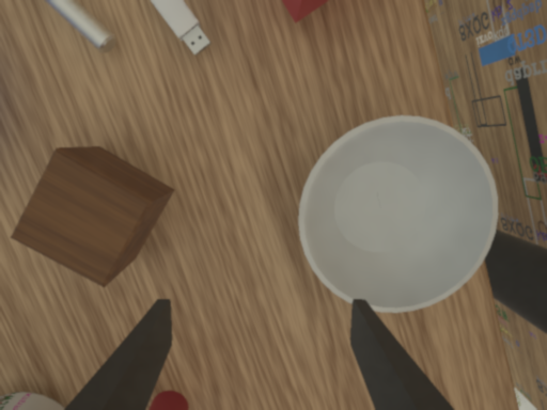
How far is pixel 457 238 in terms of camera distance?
232mm

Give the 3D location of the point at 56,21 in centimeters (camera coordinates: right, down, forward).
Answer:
(-12.9, -10.8, 22.5)

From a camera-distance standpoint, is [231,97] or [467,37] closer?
[231,97]

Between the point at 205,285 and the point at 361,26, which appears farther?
the point at 205,285

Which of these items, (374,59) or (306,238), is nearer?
(306,238)

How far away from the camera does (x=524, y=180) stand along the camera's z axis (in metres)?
0.66

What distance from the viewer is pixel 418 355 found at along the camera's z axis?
267 mm

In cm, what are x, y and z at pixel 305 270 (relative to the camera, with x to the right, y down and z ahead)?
(2.1, 4.4, 25.4)

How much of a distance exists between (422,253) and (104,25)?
0.787ft

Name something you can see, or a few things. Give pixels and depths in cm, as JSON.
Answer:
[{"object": "plug", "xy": [183, 24], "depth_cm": 21.7}, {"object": "bowl", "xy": [399, 214], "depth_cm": 24.5}, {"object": "cube", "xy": [91, 213], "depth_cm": 19.1}]

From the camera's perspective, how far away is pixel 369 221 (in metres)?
0.25

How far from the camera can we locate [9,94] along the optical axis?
0.759 ft

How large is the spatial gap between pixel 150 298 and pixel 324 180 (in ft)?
0.46

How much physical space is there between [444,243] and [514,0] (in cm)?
51.4

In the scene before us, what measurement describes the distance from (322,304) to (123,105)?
7.16 inches

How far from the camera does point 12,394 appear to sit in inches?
10.12

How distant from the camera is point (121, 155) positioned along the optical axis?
0.24 metres

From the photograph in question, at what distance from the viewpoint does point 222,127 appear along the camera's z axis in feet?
0.78
